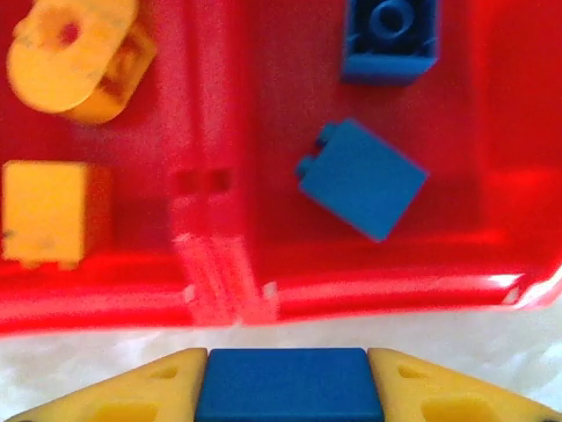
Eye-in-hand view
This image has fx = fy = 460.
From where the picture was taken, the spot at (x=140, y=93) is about 209 mm away.
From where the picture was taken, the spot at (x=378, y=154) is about 174 mm away.
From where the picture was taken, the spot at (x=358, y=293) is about 173 mm away.
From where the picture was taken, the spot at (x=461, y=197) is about 205 mm away.
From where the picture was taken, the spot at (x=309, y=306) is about 173 mm away.
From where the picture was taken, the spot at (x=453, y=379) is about 77 mm away.
